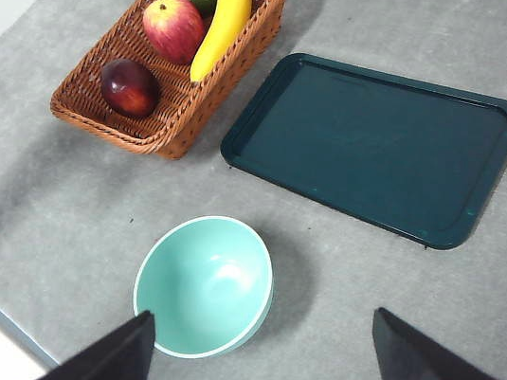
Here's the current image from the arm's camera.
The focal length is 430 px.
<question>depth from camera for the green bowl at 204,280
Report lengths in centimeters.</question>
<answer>40.6 centimeters</answer>
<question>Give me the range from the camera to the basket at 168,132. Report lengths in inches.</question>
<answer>16.8 inches</answer>
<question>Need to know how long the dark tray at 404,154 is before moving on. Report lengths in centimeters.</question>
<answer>26.5 centimeters</answer>
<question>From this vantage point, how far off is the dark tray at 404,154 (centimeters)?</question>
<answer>40.7 centimeters</answer>
